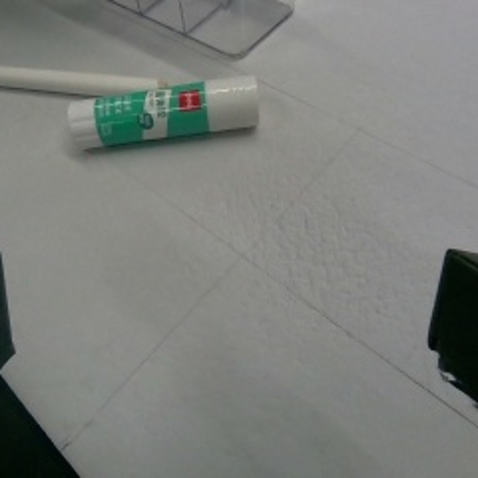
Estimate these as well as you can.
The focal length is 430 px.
Input: Which horizontal direction in the frame leads the glossy plastic glue stick at <206, 106> to the white stick at <42, 80>?
Output: left
Input: Is the measured width of the glossy plastic glue stick at <206, 106> above 0.009 meters? Yes or no?
Output: yes
